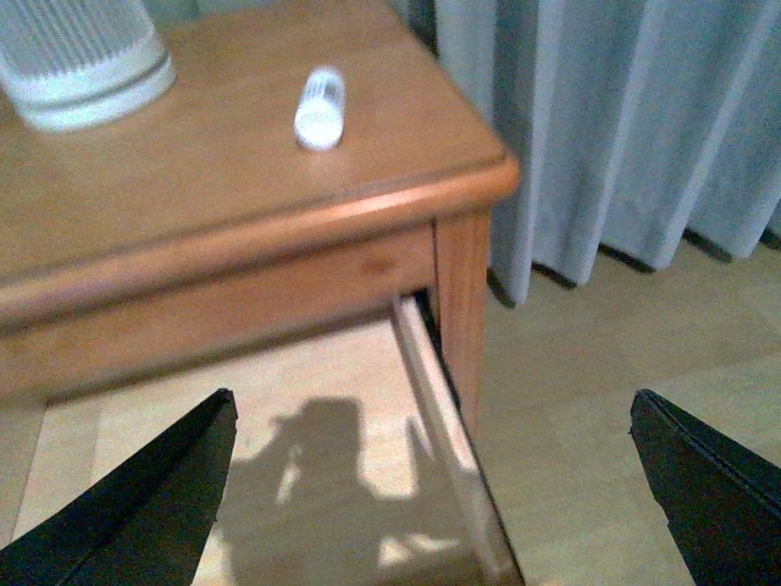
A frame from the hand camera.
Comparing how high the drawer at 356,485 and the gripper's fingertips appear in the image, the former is lower.
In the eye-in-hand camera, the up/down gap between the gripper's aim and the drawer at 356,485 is 23.4cm down.
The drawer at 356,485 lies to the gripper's left.
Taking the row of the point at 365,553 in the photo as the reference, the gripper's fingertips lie above it.
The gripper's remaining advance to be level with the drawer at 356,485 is 16.9cm.
